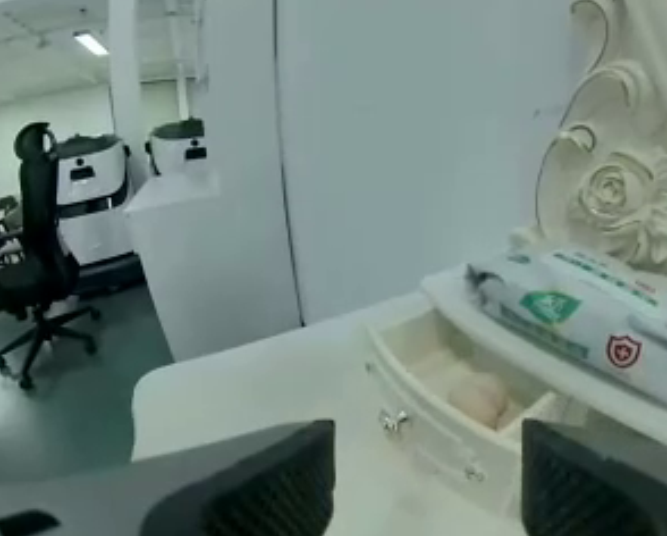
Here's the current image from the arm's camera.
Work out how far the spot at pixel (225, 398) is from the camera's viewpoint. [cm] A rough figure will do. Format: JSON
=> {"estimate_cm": 33}
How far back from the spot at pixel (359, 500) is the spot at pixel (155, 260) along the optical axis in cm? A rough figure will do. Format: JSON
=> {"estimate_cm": 111}
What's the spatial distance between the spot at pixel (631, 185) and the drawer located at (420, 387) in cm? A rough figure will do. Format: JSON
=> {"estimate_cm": 22}
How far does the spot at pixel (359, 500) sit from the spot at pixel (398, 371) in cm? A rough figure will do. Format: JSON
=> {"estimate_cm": 10}
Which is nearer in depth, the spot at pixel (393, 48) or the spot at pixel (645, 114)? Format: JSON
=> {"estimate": "spot at pixel (645, 114)"}
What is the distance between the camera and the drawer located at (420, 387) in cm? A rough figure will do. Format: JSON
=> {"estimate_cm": 21}
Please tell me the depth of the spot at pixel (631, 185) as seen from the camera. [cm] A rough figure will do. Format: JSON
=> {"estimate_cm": 19}
